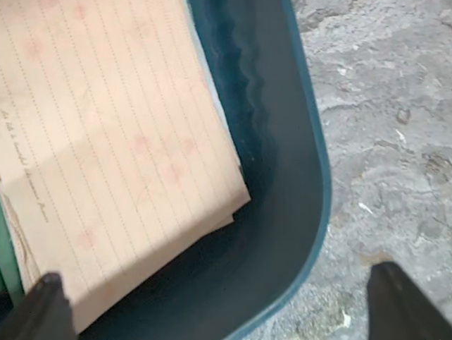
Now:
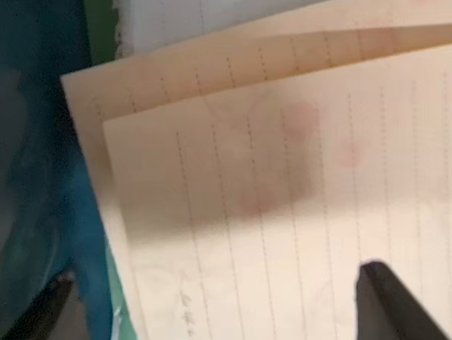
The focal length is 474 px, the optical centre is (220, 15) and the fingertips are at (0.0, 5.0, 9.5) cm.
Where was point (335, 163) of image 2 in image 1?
[72, 18]
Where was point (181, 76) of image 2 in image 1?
out of view
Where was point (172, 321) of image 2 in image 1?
[0, 130]
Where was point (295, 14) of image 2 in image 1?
out of view
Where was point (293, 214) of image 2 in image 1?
[57, 51]
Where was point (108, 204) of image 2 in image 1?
out of view
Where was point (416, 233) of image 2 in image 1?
[128, 51]
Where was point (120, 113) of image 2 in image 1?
out of view
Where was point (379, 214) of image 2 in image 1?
[104, 44]
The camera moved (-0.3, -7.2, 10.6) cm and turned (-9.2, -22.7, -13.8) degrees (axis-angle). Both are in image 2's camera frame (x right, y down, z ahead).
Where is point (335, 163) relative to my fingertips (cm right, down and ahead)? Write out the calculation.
Match in image 1: (72, 18)
Lens distortion: small
Corrected for the turn = (72, 18) rotated by (9.2, 22.7, 13.8) degrees = (275, -70)
Disparity in y = -70 - 163 = -233 px
Pixels from centre = -70 - 15 = -85 px
Depth = (focal length * move down - pixels from centre * move ahead) / disparity = (474 * (-7.2) - (-85) * 10.6) / (-233) = (-3412.8 - (-901)) / (-233) = -2511.8 / (-233) = 10.8 cm
Right of the camera: about 2.6 cm
Down from the camera: about 3.1 cm
Offset = (right, down, depth) - fingertips = (2.6, 3.1, 10.8) - (0.0, 5.0, 9.5) = (2.6, -1.9, 1.3) cm
Between the fingers? no
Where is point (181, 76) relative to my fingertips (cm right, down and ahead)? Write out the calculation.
Match in image 1: out of view, so can't triangulate
Depth by eye: about 10.9 cm
Right of the camera = (x - centre x) * depth / focal length = (181 - 220) * 10.9 / 474 = -0.9 cm
Down from the camera = (y - centre y) * depth / focal length = (76 - 15) * 10.9 / 474 = 1.4 cm
Offset = (right, down, depth) - fingertips = (-0.9, 1.4, 10.9) - (0.0, 5.0, 9.5) = (-0.9, -3.6, 1.4) cm
Between the fingers? no
